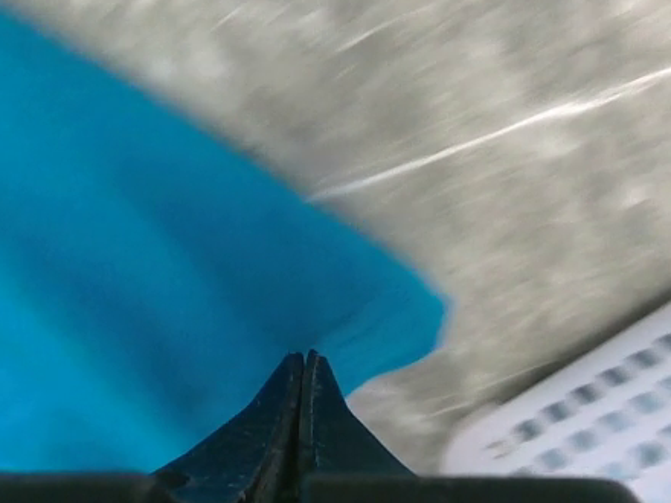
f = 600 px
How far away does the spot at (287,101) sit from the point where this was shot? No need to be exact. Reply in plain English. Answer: It's about 12 centimetres away.
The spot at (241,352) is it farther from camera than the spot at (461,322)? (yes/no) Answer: No
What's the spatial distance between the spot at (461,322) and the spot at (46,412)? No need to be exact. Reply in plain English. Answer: I'd say 12 centimetres.
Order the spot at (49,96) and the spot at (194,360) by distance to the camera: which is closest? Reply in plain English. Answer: The spot at (49,96) is in front.
